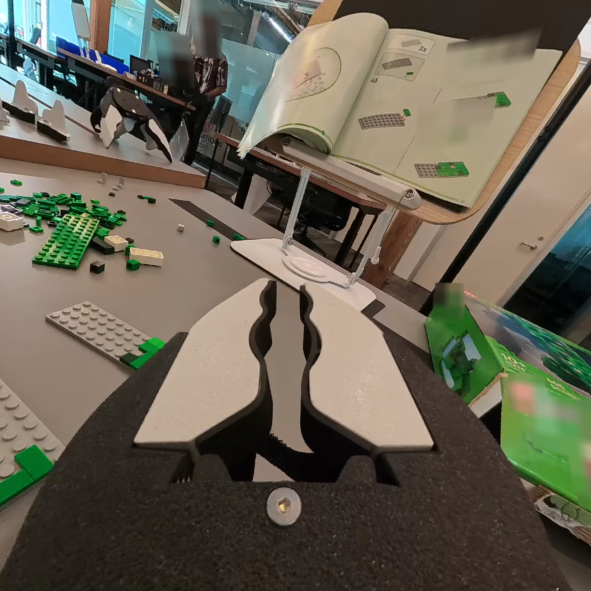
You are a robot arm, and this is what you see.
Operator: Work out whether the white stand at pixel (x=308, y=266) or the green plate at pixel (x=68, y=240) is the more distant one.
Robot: the white stand
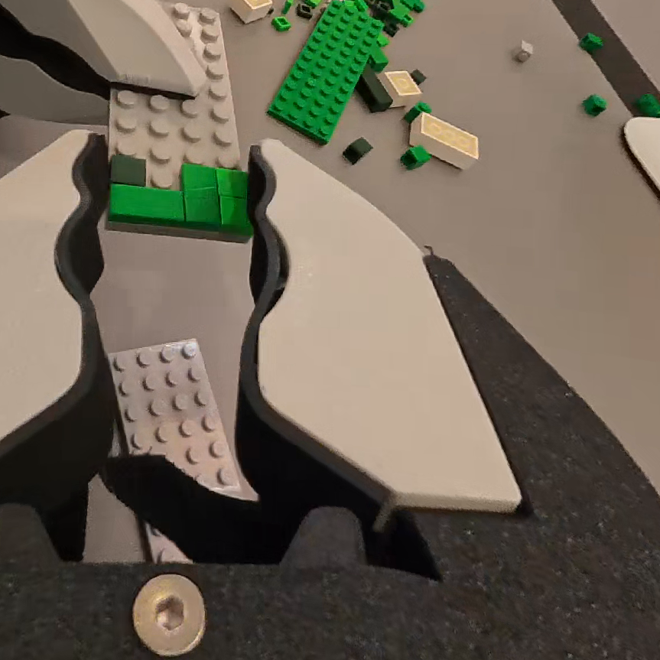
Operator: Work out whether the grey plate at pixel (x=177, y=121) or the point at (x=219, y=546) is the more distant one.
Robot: the point at (x=219, y=546)
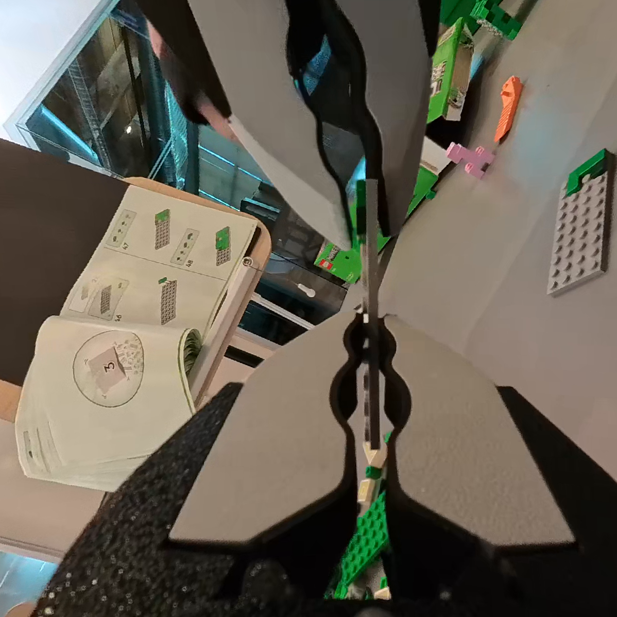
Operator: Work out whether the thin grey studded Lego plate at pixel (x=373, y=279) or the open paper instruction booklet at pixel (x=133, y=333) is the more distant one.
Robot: the open paper instruction booklet
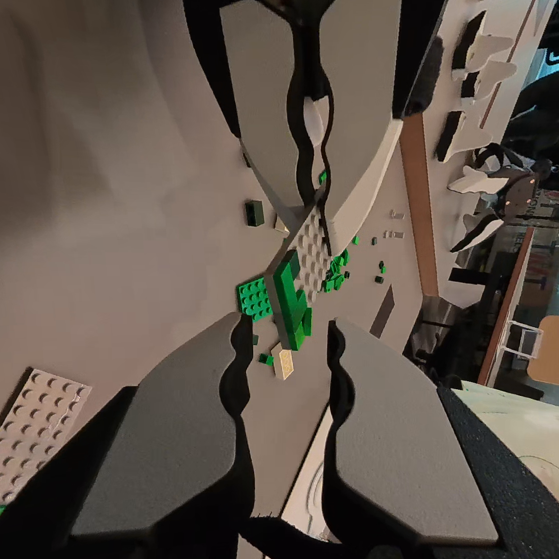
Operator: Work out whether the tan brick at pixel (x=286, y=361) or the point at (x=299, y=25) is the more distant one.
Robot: the tan brick at pixel (x=286, y=361)
